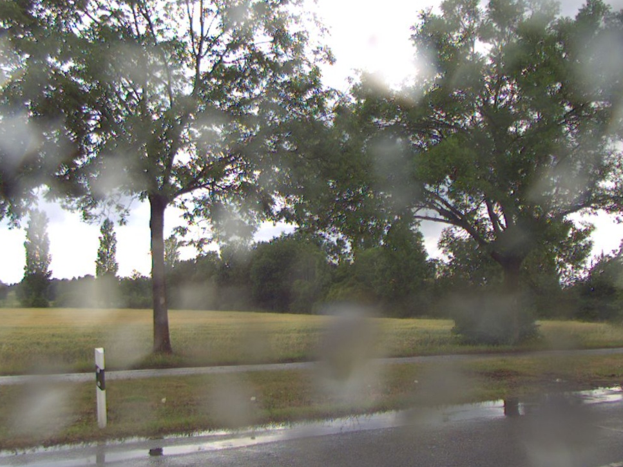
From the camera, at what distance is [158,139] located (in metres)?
12.7

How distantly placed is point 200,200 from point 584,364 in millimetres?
11118

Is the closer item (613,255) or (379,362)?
(379,362)

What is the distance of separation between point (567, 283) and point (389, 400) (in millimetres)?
67392

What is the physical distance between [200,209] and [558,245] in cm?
1859

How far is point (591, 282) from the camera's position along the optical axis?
241ft

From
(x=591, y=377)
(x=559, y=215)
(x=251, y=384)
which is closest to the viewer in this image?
(x=251, y=384)

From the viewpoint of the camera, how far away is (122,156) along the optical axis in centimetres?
1185

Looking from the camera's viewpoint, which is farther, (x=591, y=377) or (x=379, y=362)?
(x=379, y=362)

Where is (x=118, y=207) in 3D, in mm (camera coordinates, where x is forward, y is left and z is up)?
(20916, 6506, 835)

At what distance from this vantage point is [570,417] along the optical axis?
8249 mm

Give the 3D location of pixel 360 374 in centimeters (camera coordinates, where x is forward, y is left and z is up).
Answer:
(1273, -96, -274)

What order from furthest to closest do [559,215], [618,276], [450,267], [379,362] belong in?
[450,267]
[618,276]
[559,215]
[379,362]

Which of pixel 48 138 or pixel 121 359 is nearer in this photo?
pixel 48 138

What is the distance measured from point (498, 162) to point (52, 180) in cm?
1509

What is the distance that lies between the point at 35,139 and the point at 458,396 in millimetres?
9446

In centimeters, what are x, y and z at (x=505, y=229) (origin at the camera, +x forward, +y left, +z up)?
(2336, -682, 8)

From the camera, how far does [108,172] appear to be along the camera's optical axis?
504 inches

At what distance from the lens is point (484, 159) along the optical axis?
23.4 m

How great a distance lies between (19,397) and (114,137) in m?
5.09

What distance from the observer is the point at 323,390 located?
10.6 metres

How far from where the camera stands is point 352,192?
22176 mm

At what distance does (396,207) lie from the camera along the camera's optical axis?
22193 mm
